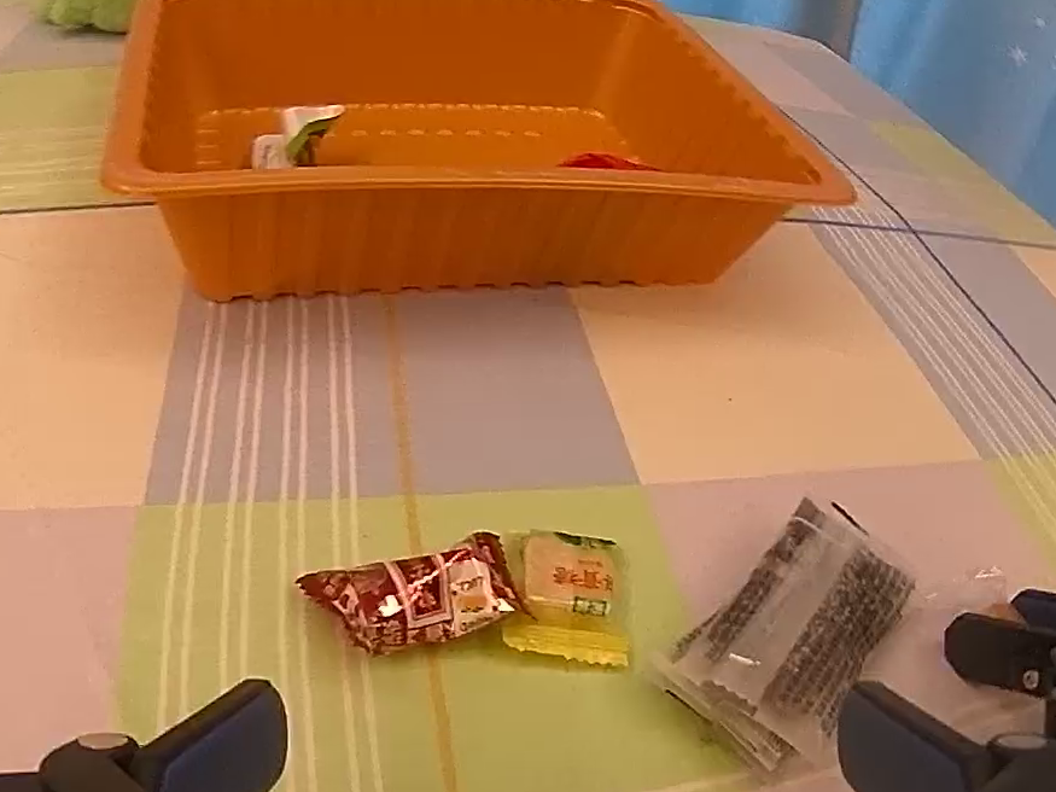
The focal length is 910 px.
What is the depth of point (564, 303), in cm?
34.0
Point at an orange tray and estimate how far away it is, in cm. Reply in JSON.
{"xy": [466, 240], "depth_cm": 30.7}
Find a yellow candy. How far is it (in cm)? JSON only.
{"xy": [571, 597], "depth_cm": 22.3}
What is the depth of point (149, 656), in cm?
19.7
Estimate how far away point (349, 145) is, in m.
0.392
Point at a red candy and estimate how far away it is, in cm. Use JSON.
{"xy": [412, 593], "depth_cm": 20.8}
